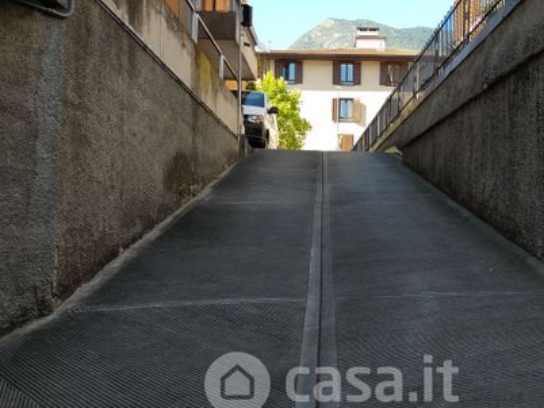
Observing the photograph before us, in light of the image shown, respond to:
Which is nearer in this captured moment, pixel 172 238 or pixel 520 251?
pixel 520 251

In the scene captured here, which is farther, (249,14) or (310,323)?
(249,14)

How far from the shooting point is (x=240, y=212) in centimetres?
836

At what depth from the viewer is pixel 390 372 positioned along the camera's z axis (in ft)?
11.3

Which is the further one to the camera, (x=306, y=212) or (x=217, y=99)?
(x=217, y=99)

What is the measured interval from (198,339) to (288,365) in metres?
0.71

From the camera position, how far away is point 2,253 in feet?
13.8

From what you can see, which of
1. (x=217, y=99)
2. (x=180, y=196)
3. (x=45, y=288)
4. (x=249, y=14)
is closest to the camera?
(x=45, y=288)

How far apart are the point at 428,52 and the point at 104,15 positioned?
8.56m

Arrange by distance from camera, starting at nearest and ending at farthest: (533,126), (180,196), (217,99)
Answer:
(533,126) < (180,196) < (217,99)

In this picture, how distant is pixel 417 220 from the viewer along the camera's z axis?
7.56 meters

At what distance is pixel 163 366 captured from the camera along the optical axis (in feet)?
12.0

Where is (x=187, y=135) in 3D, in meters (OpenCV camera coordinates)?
(-1.24, -1.01, 8.81)

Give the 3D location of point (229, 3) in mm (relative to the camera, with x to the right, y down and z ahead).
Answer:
(-1166, -5654, 16653)

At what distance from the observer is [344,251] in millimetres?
6451

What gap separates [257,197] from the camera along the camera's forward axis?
9508mm

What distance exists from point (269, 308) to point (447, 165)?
5639 mm

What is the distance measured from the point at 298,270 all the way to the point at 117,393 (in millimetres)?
2695

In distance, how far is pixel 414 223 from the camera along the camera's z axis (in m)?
7.42

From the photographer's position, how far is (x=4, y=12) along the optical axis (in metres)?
4.21

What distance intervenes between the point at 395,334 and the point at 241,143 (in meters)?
10.8

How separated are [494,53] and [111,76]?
4.46 m

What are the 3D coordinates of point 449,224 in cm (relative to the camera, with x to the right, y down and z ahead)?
(227, 27, 719)
